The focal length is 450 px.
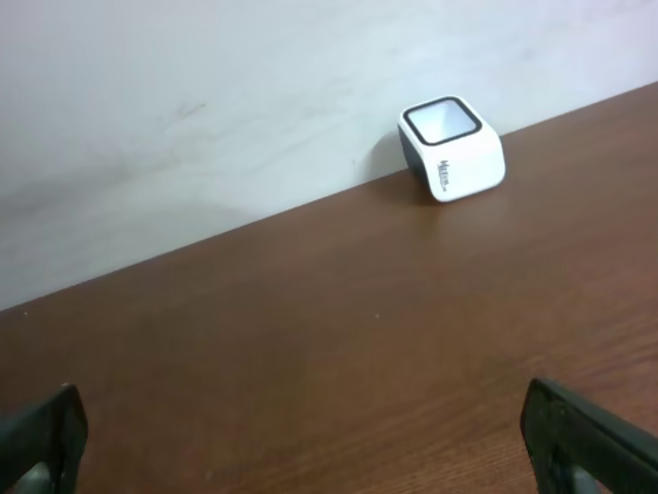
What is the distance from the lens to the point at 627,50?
63.8 centimetres

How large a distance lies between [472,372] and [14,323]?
0.58 metres

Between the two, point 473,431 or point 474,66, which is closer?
point 473,431

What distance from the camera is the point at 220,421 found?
13.19 inches

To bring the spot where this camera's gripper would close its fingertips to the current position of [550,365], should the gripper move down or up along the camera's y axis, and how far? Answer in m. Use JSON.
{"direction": "down", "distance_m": 0.045}

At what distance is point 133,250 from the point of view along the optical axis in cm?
63.3

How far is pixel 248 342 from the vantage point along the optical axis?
40.9cm

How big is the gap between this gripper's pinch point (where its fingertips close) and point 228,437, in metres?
0.26

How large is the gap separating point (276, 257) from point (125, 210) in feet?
0.78

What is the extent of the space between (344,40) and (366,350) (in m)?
0.40

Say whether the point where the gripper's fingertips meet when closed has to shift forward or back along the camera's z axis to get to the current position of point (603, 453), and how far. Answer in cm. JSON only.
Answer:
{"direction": "back", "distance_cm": 2.2}

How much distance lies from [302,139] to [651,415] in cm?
48.0

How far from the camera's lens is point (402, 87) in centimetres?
60.2

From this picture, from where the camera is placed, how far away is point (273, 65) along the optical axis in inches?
21.96

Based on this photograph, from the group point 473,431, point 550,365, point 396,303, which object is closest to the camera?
point 473,431

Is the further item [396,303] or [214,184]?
[214,184]

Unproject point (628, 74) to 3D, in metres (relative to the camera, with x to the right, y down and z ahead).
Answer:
(0.431, -0.248, 0.656)

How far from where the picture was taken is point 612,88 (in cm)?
66.3

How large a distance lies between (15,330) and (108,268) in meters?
0.14

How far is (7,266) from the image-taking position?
0.61 m

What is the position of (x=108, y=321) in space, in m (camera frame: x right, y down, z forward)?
(-0.259, 0.088, 0.508)

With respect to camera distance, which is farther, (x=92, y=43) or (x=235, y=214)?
(x=235, y=214)

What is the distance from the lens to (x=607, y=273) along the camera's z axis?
0.36 m

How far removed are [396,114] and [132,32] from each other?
13.72 inches

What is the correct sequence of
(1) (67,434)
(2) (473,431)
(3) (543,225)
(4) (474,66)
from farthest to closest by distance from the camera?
1. (4) (474,66)
2. (3) (543,225)
3. (2) (473,431)
4. (1) (67,434)

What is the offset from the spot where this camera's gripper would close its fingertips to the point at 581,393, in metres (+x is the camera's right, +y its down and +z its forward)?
(0.162, 0.057, 0.186)

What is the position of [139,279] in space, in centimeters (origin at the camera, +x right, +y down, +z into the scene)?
(-25.5, 4.3, 58.4)
